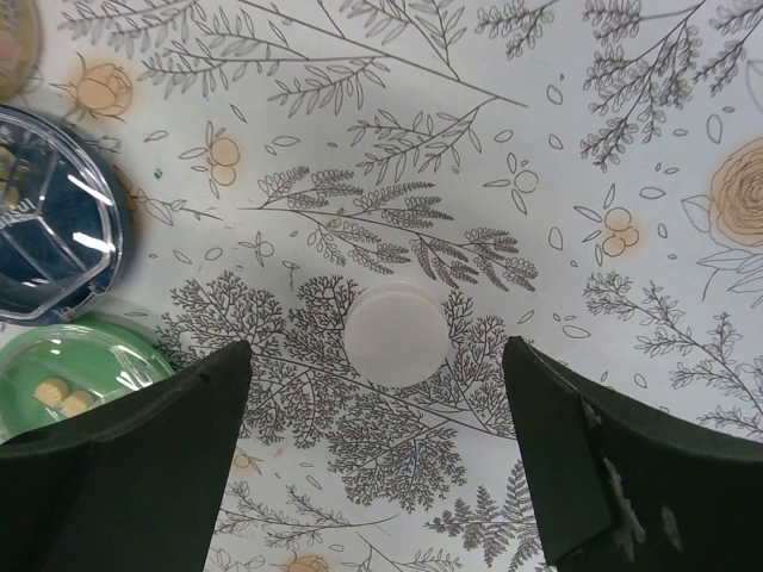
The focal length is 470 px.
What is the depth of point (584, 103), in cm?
15.6
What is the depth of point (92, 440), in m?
0.072
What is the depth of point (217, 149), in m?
0.163
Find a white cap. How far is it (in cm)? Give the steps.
Position in the image: (396, 327)
Endpoints: (396, 283), (396, 386)
Span in pixels = 386 - 283 = 103 px
Physical span ≈ 3.9 cm
Depth = focal length * physical span / span in pixels = 470 * 3.9 / 103 = 17.8 cm
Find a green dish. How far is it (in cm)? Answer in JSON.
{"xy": [101, 360], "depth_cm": 17.4}
